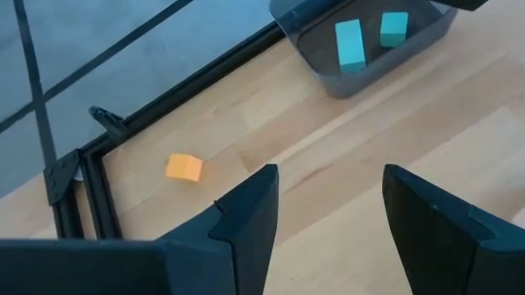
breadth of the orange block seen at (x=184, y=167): 43 mm
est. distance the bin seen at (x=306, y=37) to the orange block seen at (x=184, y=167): 239 mm
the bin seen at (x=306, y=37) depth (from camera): 441 mm
